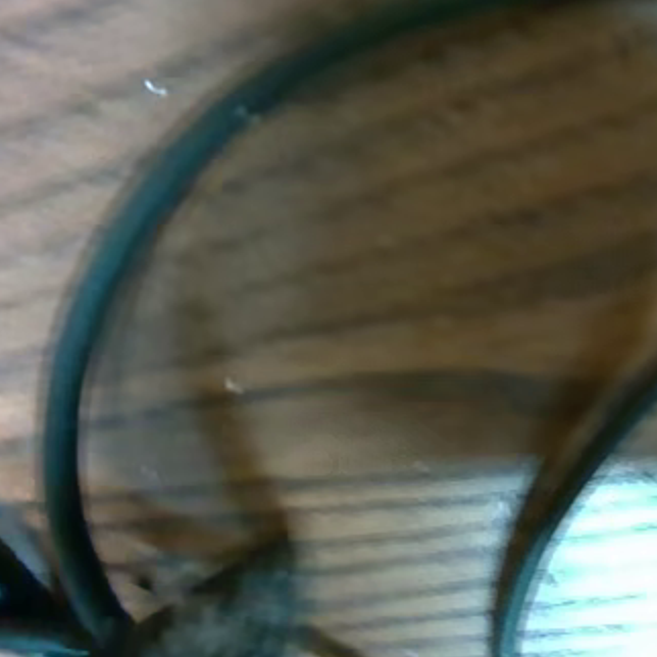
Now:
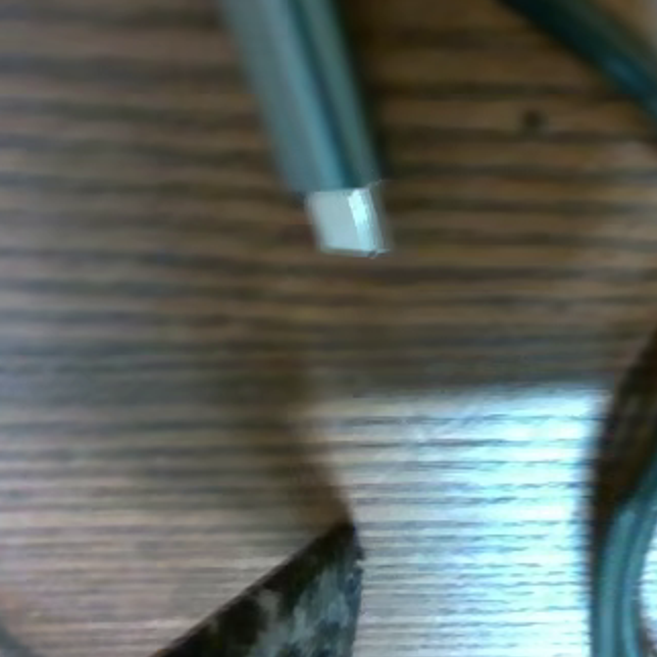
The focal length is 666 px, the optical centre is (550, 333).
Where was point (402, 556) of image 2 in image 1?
out of view
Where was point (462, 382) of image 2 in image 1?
out of view
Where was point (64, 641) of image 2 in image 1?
out of view
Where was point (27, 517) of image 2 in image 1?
out of view
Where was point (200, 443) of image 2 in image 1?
out of view
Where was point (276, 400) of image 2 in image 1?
out of view
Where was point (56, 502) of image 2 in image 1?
out of view
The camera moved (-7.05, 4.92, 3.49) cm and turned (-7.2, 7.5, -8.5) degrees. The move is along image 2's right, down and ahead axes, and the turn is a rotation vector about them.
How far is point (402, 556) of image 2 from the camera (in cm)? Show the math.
In image 1: out of view, so can't triangulate
Estimated depth ≈ 9.6 cm
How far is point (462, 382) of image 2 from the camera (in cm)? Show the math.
In image 1: out of view, so can't triangulate
Estimated depth ≈ 8.1 cm
